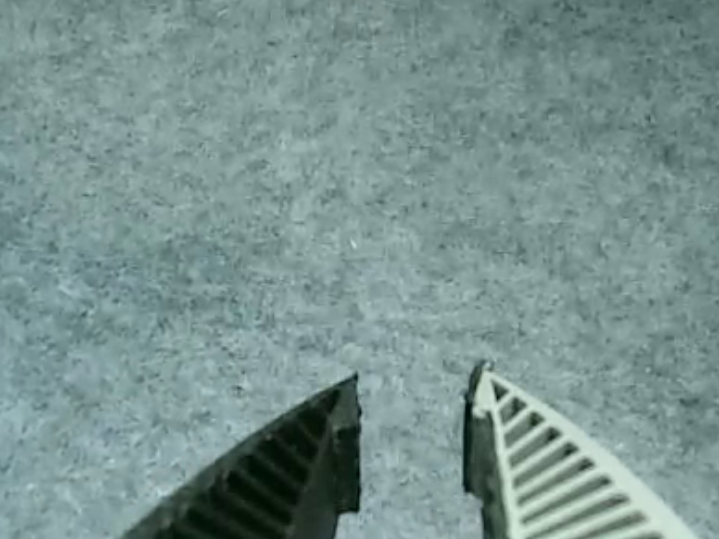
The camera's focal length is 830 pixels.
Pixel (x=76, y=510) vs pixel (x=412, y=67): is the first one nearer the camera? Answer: yep
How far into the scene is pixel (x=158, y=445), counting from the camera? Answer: about 19.4 cm
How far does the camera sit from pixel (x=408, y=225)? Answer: about 20.8 cm
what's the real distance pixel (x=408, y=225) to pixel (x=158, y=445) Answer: about 7.9 cm
